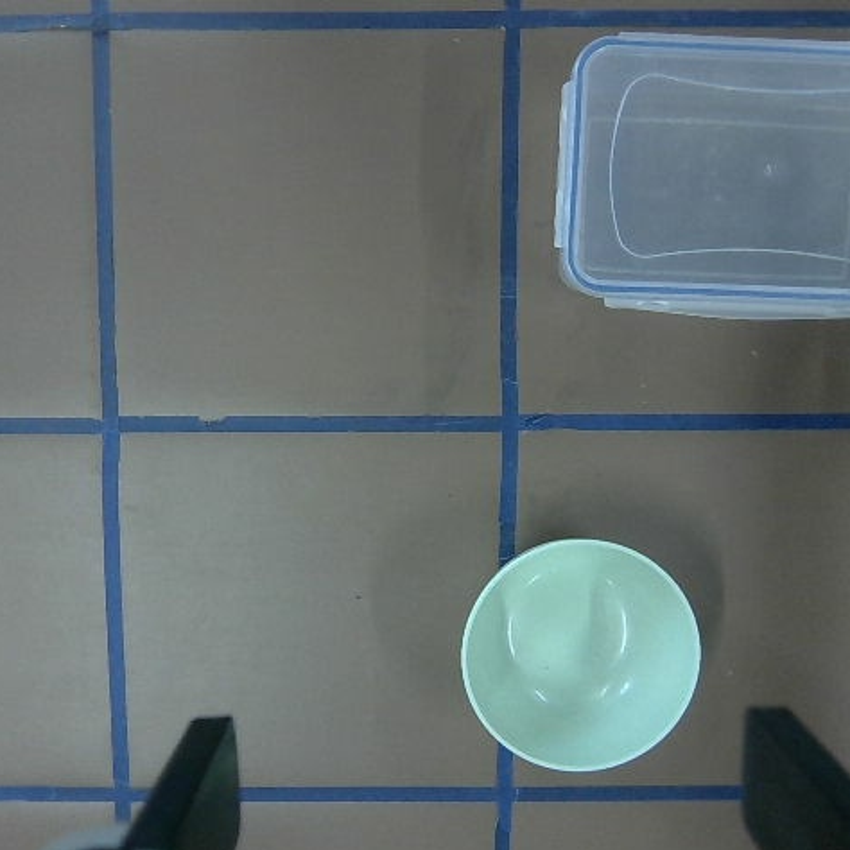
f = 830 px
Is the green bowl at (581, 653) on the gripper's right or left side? right
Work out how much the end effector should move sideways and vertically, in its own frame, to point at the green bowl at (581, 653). right: 8.6 centimeters, down: 12.2 centimeters
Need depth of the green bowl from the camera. approximately 52.4 centimeters
